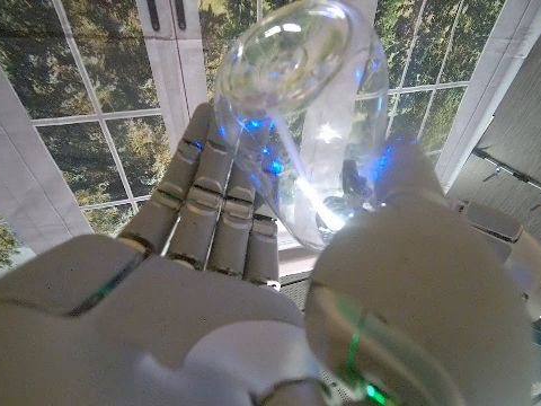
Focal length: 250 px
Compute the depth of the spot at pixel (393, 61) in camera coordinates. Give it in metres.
0.638 m
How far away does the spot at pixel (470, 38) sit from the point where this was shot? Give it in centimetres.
68.7 cm
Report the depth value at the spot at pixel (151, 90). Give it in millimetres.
499 mm
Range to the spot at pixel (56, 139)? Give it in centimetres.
49.2 cm
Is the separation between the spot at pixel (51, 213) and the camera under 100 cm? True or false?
true
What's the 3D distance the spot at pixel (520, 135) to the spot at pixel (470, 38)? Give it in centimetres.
129.3 cm
